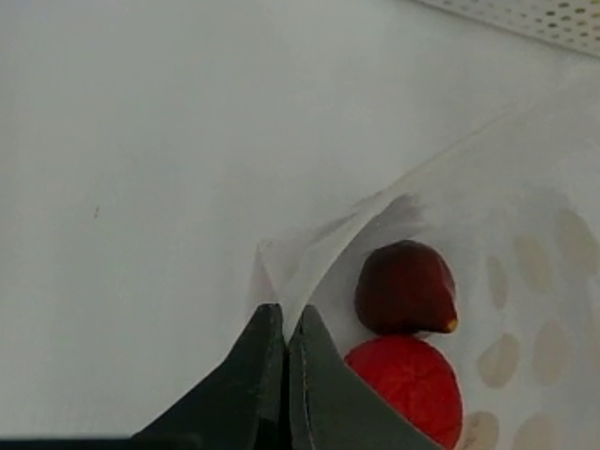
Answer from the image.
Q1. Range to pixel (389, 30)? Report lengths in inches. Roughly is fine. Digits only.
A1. 17

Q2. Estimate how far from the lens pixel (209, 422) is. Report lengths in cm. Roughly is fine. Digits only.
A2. 8

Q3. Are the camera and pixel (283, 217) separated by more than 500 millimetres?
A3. no

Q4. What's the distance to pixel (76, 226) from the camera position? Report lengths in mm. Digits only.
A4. 337

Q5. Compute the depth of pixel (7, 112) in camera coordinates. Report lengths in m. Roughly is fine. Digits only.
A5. 0.34

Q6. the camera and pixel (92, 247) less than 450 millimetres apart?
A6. yes

